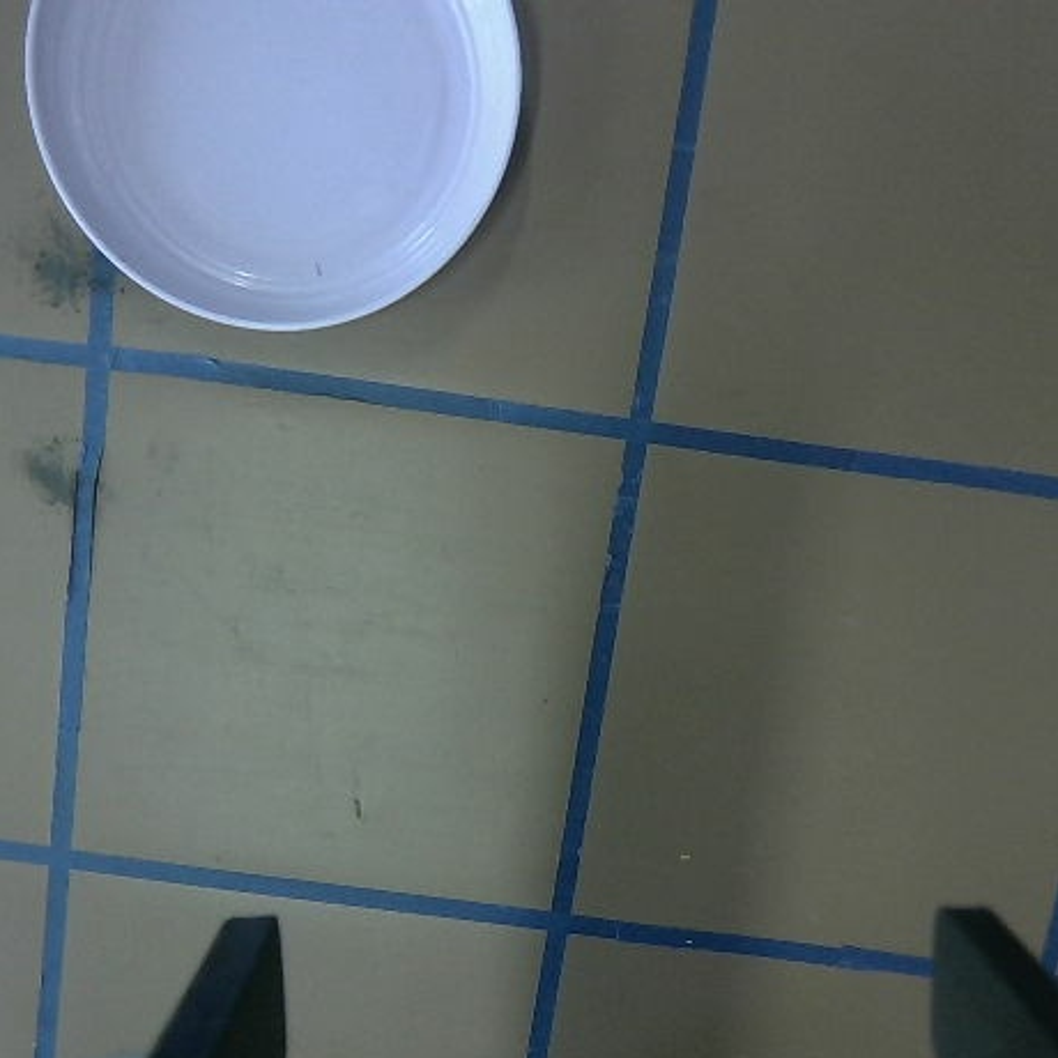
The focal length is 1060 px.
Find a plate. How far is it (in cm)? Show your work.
Location: (277, 162)
Edges: (47, 165), (504, 165)
Span in the image = 504 - 47 = 457 px
Physical span ≈ 18.5 cm
Depth = focal length * physical span / span in the image = 1060 * 18.5 / 457 = 42.9 cm
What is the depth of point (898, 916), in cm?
51.3
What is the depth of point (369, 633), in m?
0.49
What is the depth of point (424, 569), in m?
0.48
